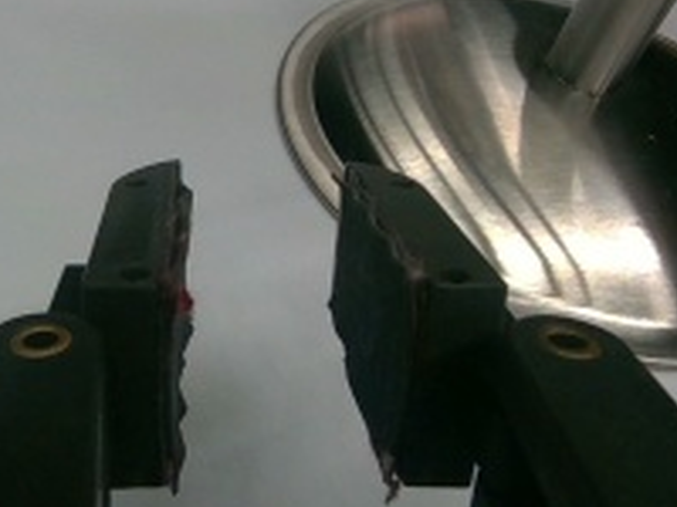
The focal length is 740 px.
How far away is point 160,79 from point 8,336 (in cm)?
13.7

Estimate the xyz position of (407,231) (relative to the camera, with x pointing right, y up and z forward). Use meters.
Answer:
(0.008, 0.003, 0.089)

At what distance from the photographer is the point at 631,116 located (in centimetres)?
21.0

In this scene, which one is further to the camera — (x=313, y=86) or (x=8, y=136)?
(x=313, y=86)

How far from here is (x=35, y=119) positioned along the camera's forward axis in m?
0.17

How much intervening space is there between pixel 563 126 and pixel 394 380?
0.14m

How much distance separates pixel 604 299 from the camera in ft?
0.56

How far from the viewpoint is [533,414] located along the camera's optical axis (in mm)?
71

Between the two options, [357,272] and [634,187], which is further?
[634,187]

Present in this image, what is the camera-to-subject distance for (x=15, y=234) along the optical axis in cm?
14.7

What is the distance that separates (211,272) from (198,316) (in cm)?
1.2

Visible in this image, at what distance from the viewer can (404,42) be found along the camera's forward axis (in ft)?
0.72

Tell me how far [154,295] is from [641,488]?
44 mm

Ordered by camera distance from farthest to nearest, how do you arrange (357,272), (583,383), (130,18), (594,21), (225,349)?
(130,18) > (594,21) > (225,349) > (357,272) > (583,383)

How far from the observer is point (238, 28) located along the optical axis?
0.21m

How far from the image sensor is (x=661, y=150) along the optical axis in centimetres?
20.6

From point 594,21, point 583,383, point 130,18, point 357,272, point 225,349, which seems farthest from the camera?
point 130,18

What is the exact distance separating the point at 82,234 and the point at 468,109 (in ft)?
0.35

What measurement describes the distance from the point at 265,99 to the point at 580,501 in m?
0.15

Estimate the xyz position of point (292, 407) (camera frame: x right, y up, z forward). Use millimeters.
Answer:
(-9, -28, 137)

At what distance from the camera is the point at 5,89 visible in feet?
0.57

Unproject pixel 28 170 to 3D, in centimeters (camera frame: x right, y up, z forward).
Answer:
(-7.1, 1.9, 16.0)

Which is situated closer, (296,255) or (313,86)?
(296,255)
